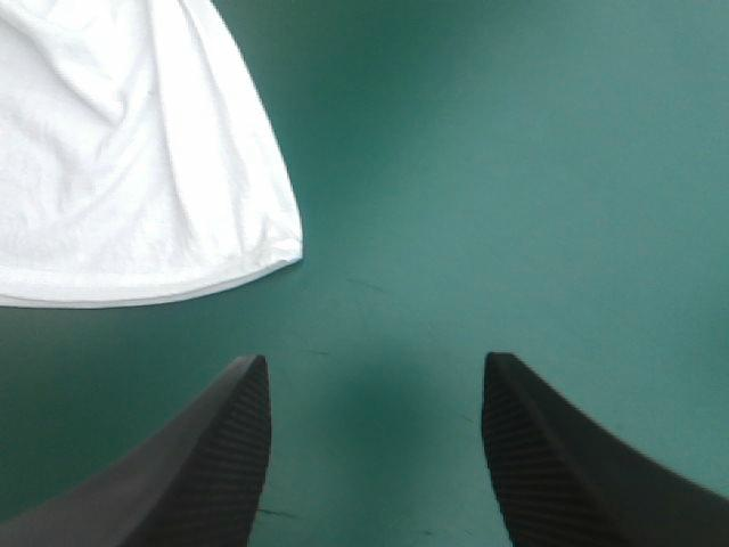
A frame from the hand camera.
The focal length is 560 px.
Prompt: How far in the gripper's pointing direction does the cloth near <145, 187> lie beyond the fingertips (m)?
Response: 0.203 m

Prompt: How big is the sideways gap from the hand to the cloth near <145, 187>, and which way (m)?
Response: Left: 0.124 m

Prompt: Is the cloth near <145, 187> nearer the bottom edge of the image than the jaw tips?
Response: No

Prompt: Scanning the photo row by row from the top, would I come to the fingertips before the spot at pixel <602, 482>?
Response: Yes

